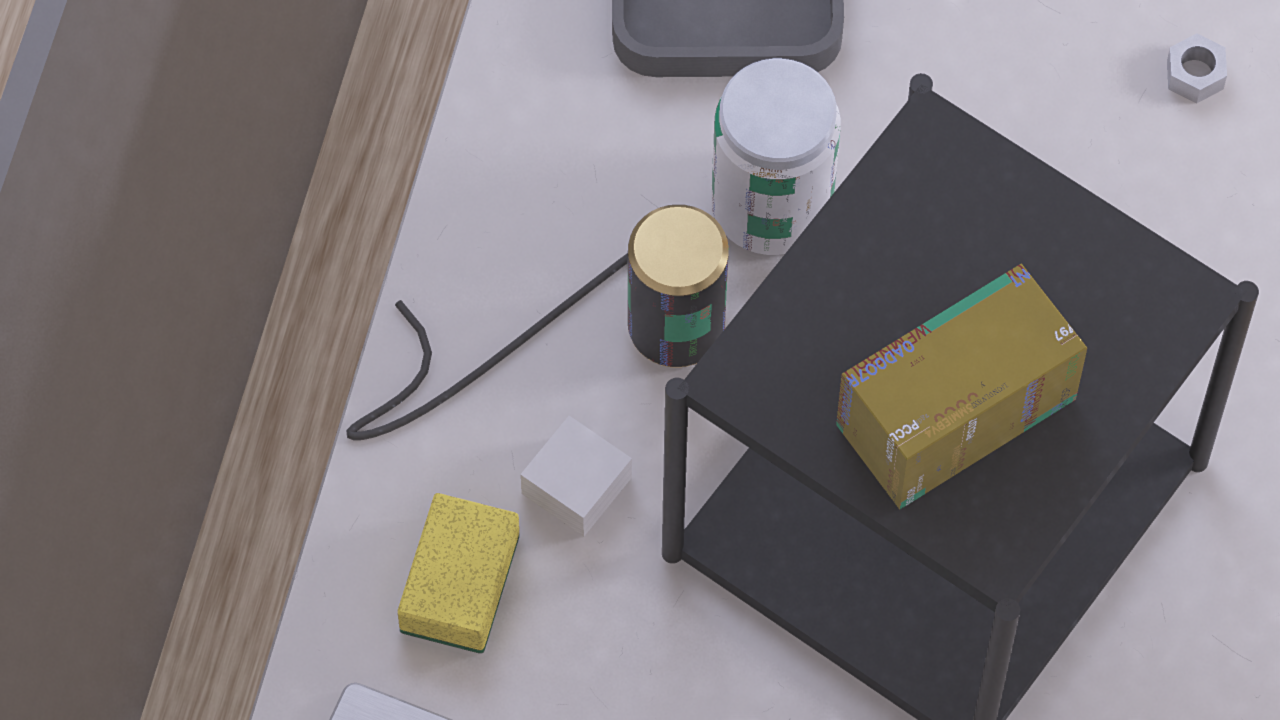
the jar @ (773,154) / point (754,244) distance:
0.4 ft
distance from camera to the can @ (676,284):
9.7 ft
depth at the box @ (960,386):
8.8 ft
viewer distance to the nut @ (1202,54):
10.3 ft
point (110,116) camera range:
10.4 ft
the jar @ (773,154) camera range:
9.7 ft
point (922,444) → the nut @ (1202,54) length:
2.0 ft
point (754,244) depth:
10.1 ft
